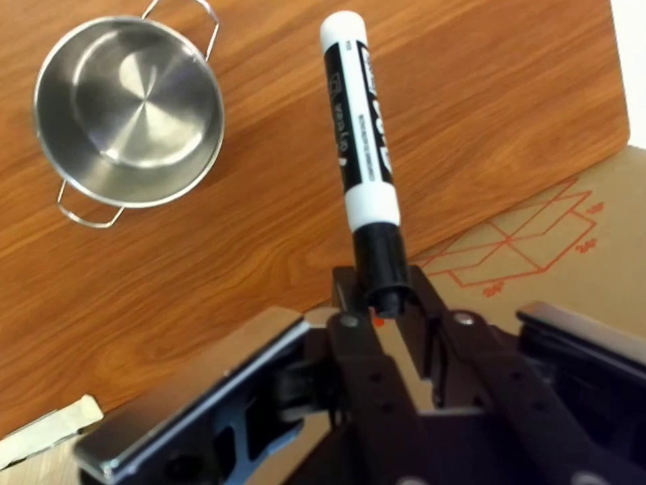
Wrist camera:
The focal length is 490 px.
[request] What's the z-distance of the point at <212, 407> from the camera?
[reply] 0.094 m
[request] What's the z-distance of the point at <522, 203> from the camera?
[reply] 0.405 m
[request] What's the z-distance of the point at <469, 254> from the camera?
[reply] 0.379 m
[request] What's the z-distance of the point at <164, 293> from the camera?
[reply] 0.372 m
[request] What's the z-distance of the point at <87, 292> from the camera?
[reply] 0.359 m
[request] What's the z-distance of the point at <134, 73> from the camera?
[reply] 0.307 m
